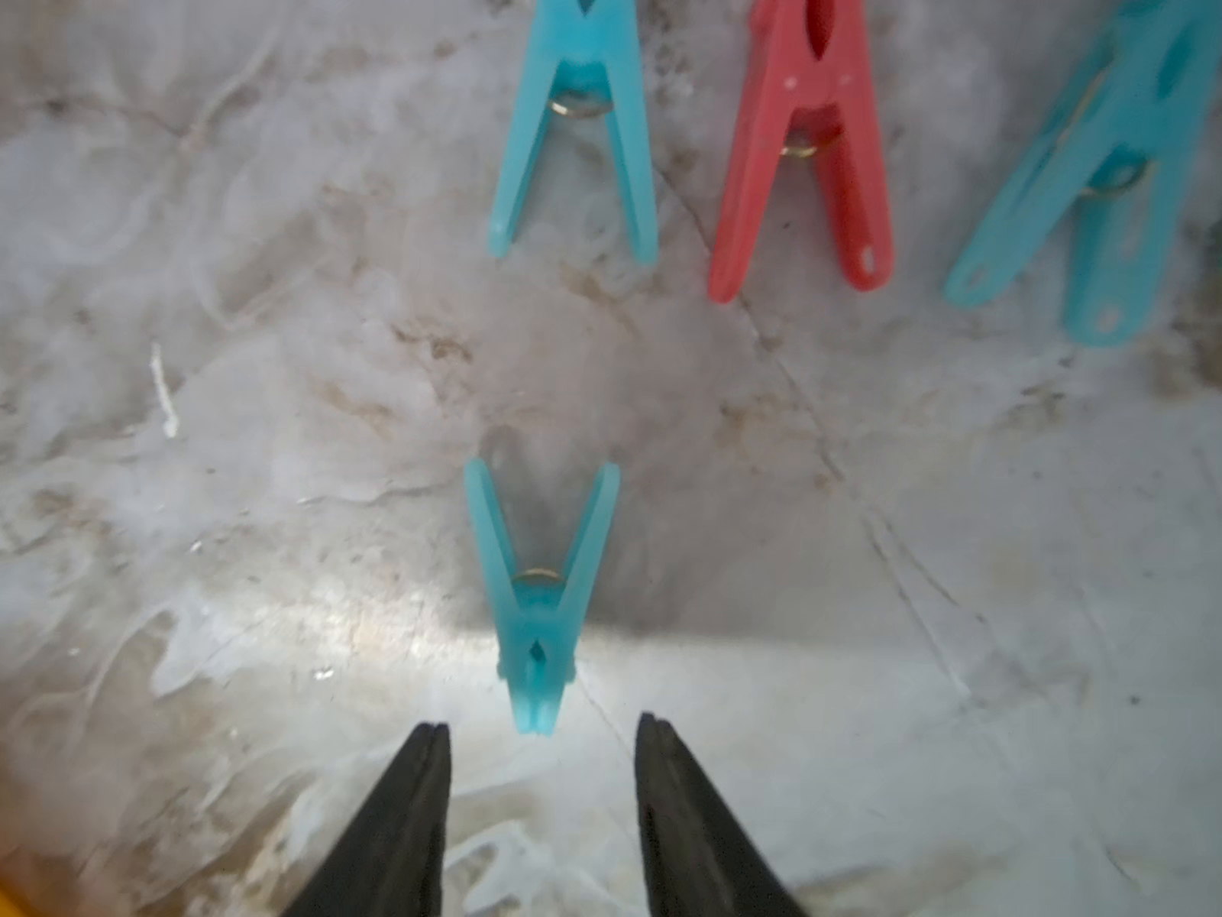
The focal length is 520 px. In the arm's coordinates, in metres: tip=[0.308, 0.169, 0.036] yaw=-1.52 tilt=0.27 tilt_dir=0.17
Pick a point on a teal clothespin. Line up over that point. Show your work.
Teal clothespin: at (538, 587)
Going straight down, the gripper lands at: (551, 704)
Gap right in the picture ≈ -0.003 m
Gap up in the picture ≈ 0.021 m
Picture right, in the arm's axes = (cos(yaw), sin(yaw)) = (cos(-1.52), sin(-1.52)) = (0.051, -0.999)
Picture up, in the arm's axes = (-sin(yaw), cos(yaw)) = (0.999, 0.051)
Move = gap right * picture right + gap up * picture up = -0.003 * (0.051, -0.999) + 0.021 * (0.999, 0.051) = (0.021, 0.004) m
Target = tip + move = (0.308, 0.169) + (0.021, 0.004) = (0.329, 0.173) m
Distance to move = sqrt(0.021^2 + 0.004^2) = 0.021 m
Lined up before the move (within 0.02 m)? 0.021 >= 0.02, so no
